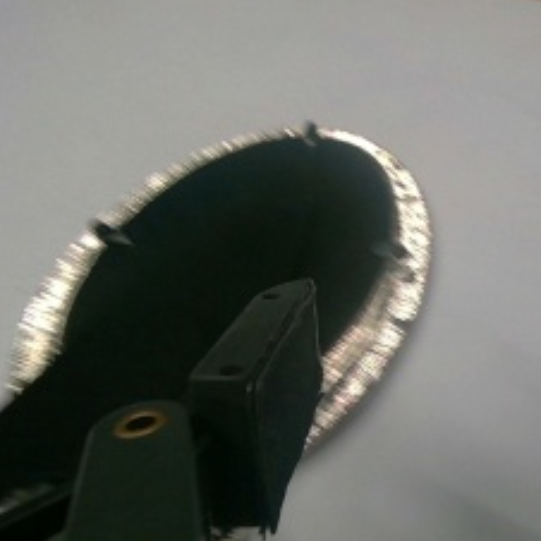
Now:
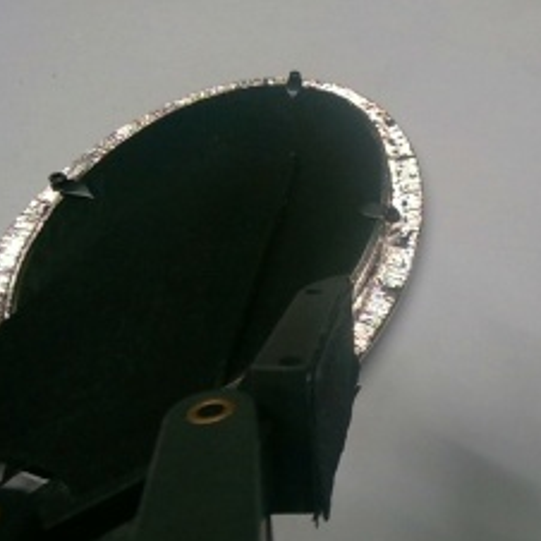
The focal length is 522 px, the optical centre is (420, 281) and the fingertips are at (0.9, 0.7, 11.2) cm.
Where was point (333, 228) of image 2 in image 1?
[346, 266]
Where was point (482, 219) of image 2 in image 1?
[490, 255]
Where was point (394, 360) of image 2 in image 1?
[407, 390]
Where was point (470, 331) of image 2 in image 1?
[482, 361]
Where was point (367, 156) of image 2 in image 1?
[377, 198]
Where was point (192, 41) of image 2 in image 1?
[216, 96]
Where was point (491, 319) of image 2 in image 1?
[503, 349]
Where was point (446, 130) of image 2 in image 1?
[453, 172]
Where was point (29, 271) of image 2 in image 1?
[77, 312]
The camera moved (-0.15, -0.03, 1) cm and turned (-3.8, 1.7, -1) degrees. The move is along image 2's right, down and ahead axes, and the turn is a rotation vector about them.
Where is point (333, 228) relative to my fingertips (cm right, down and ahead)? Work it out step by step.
Same point in image 1: (346, 266)
Lens distortion: small
Corrected for the turn = (346, 266) rotated by (3.8, -1.7, 1) degrees = (330, 230)
Disparity in x = 330 - 333 = -3 px, too small to triangulate
Estimated depth ≈ 18.0 cm
Right of the camera = (x - centre x) × depth / focal length = (333 - 420) × 18.0 / 522 = -3.0 cm
Down from the camera = (y - centre y) × depth / focal length = (228 - 281) × 18.0 / 522 = -1.8 cm
Offset = (right, down, depth) - fingertips = (-3.0, -1.8, 18.0) - (0.9, 0.7, 11.2) = (-3.9, -2.5, 6.8) cm
Is that point where the fingertips would close? no
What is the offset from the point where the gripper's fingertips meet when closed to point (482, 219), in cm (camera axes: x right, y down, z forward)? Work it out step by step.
Same point in image 1: (490, 255)
Lens distortion: small
Corrected for the turn = (490, 255) rotated by (3.8, -1.7, 1) degrees = (475, 221)
Disparity in x = 475 - 482 = -7 px, too small to triangulate
Estimated depth ≈ 18.9 cm
Right of the camera = (x - centre x) × depth / focal length = (482 - 420) × 18.9 / 522 = 2.2 cm
Down from the camera = (y - centre y) × depth / focal length = (219 - 281) × 18.9 / 522 = -2.2 cm
Offset = (right, down, depth) - fingertips = (2.2, -2.2, 18.9) - (0.9, 0.7, 11.2) = (1.3, -2.9, 7.7) cm
Is that point where the fingertips would close? no
